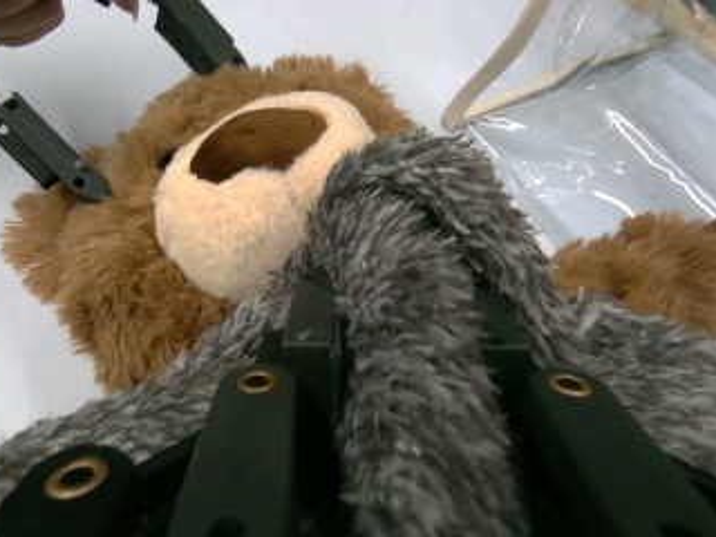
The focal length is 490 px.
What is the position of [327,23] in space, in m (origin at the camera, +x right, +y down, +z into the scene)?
(-0.022, -0.176, 0.347)

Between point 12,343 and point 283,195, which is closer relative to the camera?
point 283,195

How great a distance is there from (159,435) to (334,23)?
1.098 ft

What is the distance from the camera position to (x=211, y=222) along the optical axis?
14.0 cm

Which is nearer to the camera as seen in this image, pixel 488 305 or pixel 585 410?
pixel 585 410

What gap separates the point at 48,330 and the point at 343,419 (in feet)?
0.63

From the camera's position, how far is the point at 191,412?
3.42 inches

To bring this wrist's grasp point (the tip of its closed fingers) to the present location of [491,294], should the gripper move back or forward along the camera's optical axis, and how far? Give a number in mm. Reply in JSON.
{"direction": "back", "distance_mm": 23}

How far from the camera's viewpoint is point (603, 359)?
9.8 centimetres

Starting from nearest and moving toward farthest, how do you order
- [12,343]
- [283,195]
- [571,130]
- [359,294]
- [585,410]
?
[585,410]
[359,294]
[283,195]
[12,343]
[571,130]

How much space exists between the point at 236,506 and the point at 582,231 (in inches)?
9.88

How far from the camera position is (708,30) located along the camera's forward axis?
14.28 inches

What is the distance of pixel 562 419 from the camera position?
0.06 m

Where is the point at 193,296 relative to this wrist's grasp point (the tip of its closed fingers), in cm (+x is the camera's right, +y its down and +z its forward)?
(-5.5, 0.2, 3.8)

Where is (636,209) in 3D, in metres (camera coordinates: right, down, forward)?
(0.150, -0.032, 0.269)

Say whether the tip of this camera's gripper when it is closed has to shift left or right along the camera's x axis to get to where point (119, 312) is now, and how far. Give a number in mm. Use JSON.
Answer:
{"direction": "left", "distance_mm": 79}

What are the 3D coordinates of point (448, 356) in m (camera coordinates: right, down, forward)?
(0.013, 0.013, 0.073)

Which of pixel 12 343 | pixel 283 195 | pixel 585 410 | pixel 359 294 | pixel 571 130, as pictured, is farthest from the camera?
pixel 571 130

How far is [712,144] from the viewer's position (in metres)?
0.30

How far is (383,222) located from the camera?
0.09 meters

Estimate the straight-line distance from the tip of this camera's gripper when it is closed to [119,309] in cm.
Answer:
8.8

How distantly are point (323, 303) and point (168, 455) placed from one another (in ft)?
0.11

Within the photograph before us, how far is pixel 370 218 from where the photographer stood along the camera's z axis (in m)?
0.09

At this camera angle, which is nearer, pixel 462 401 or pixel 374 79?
pixel 462 401

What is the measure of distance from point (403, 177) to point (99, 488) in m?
0.07

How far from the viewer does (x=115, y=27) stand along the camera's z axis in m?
0.33

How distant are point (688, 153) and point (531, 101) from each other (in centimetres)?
9.5
